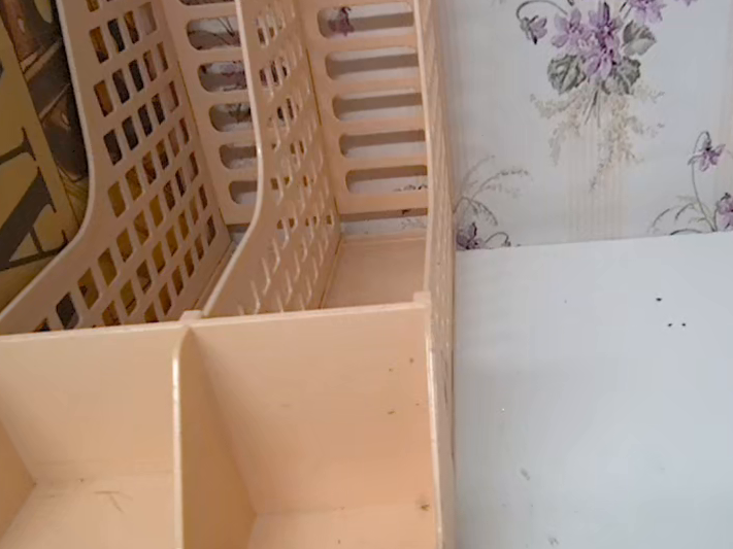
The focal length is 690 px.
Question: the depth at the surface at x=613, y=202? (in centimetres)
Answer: 49.5 cm

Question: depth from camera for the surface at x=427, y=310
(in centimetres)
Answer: 23.9 cm

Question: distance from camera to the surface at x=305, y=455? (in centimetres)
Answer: 26.7 cm

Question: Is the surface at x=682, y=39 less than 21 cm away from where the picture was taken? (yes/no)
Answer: No

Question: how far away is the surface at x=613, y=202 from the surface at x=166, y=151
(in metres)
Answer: 0.302 m

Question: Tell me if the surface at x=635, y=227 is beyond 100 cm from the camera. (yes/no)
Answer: No

